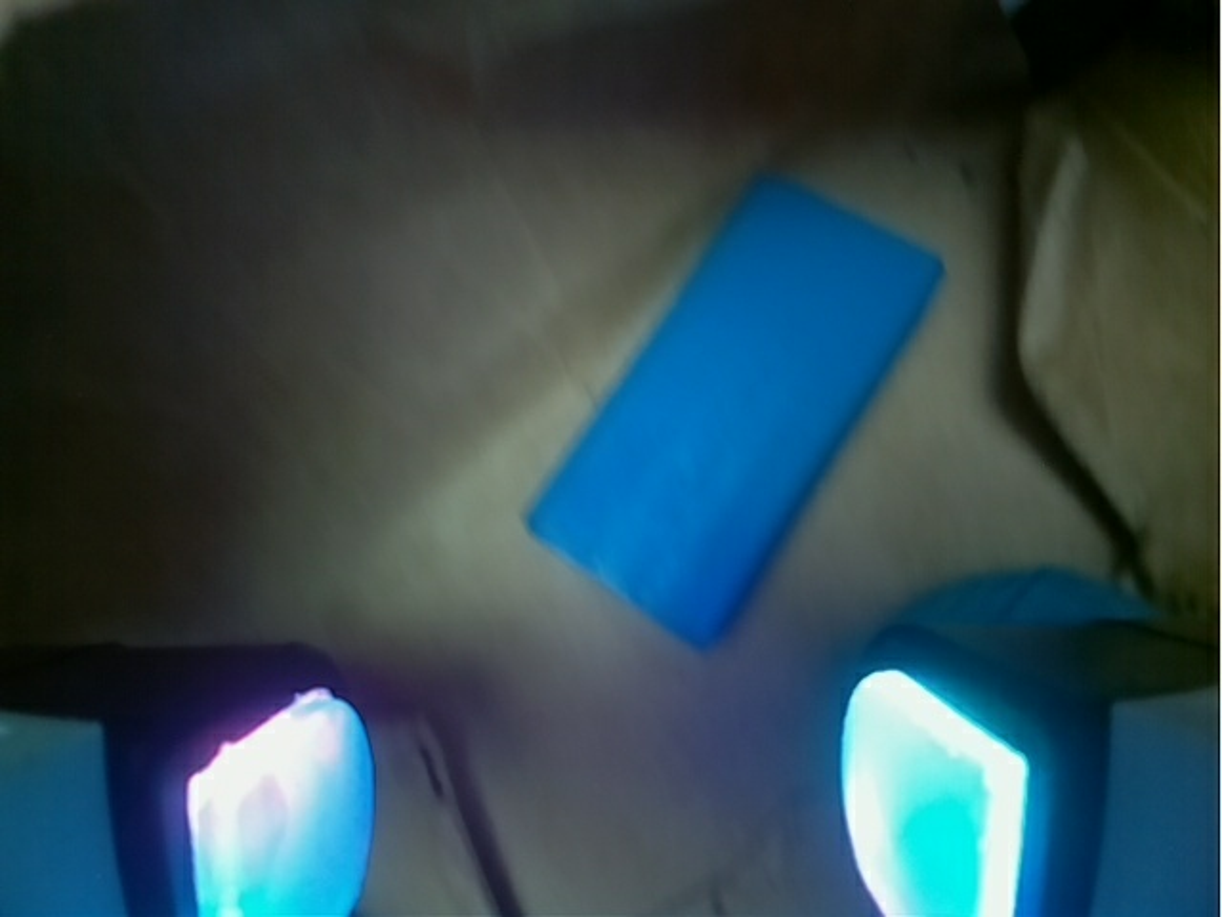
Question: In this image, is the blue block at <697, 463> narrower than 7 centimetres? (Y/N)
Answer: Y

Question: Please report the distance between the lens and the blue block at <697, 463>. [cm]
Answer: 8.5 centimetres

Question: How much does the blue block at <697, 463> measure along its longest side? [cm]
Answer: 6.2 centimetres

